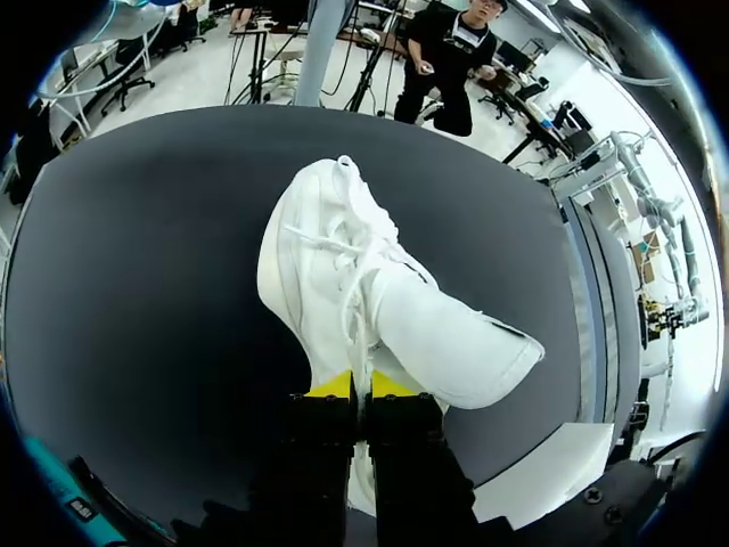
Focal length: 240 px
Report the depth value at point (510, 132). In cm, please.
272.9

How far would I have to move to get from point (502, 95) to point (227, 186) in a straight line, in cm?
415.3

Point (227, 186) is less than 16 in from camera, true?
yes

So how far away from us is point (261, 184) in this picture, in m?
0.284

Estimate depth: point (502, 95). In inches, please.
93.9

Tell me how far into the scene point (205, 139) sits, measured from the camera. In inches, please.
11.0

